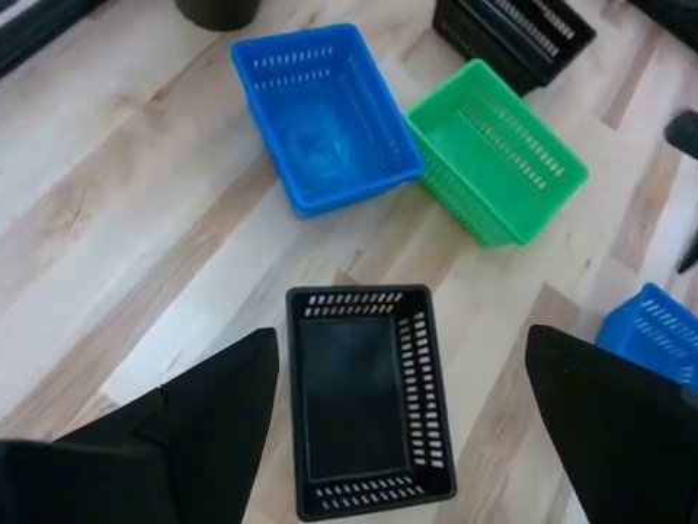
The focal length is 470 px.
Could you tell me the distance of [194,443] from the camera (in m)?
0.065

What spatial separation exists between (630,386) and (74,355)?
0.363m

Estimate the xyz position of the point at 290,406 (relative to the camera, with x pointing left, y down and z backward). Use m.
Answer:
(0.045, 0.112, -0.364)

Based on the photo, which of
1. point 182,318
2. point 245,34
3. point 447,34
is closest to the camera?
point 182,318

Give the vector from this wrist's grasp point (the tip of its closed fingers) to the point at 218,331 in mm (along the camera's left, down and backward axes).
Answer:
(114, 34, -259)

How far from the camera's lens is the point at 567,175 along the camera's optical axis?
437 mm

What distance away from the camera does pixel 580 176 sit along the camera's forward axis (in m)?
0.421

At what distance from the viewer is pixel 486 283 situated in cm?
44.0

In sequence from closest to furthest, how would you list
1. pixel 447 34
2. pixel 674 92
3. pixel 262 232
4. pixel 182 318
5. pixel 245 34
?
pixel 182 318, pixel 262 232, pixel 245 34, pixel 447 34, pixel 674 92

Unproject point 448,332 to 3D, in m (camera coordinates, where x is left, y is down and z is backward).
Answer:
(-0.088, 0.063, -0.416)

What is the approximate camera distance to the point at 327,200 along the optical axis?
1.138 ft

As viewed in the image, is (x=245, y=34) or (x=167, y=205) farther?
(x=245, y=34)

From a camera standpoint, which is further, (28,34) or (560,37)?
(560,37)

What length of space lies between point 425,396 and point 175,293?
0.690 ft

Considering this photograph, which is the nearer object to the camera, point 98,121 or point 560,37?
point 98,121

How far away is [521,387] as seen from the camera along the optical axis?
417 millimetres

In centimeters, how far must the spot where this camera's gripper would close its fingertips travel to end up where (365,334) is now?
28.9

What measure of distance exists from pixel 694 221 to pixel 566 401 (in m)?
0.576

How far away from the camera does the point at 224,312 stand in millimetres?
374

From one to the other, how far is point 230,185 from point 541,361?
13.81 inches

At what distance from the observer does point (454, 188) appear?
0.412 meters

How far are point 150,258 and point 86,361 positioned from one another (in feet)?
0.288

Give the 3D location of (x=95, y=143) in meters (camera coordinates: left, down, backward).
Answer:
(0.208, -0.097, -0.390)

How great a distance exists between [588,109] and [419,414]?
41.3cm

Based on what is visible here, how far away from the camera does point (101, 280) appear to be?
0.359m

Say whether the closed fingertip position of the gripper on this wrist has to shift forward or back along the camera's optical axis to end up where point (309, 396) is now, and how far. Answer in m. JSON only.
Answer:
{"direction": "forward", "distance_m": 0.260}

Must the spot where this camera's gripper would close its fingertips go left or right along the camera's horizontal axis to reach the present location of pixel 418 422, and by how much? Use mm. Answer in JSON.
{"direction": "right", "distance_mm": 42}
